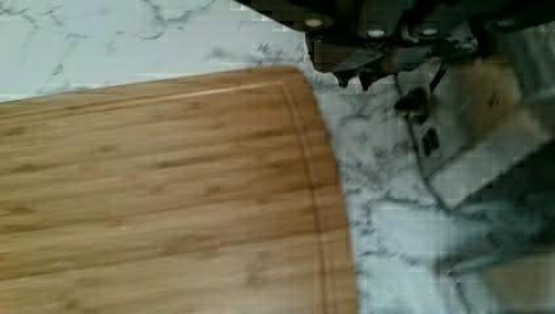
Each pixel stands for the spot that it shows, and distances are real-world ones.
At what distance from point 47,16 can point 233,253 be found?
1.075ft

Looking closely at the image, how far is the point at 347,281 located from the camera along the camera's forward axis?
316mm

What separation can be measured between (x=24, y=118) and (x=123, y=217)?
13.7cm

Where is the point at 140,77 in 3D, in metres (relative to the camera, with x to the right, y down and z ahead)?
(-0.141, -0.074, 0.400)

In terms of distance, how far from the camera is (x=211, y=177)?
345 mm

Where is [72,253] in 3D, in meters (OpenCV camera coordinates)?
(-0.169, 0.080, 0.324)

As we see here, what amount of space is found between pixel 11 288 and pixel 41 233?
46mm

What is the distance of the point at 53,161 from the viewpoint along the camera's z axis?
1.151 feet

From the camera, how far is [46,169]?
0.348 m

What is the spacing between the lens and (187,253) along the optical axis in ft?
1.062

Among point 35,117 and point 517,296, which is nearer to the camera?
point 517,296

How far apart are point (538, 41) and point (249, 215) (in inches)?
9.09

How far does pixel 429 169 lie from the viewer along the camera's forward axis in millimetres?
321

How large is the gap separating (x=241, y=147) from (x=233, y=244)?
84 mm

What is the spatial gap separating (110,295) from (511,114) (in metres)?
0.303

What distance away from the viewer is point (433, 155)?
1.016 feet

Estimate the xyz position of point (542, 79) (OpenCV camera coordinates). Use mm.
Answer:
(132, -38, 206)

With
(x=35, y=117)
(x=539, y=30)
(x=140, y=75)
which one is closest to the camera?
(x=539, y=30)

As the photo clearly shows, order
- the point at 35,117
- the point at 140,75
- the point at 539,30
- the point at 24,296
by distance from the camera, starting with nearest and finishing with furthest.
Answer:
the point at 539,30 < the point at 24,296 < the point at 35,117 < the point at 140,75

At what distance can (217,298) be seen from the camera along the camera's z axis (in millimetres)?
311

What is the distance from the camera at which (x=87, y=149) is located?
0.355 meters

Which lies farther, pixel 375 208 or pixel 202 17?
pixel 202 17

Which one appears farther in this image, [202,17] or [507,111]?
[202,17]
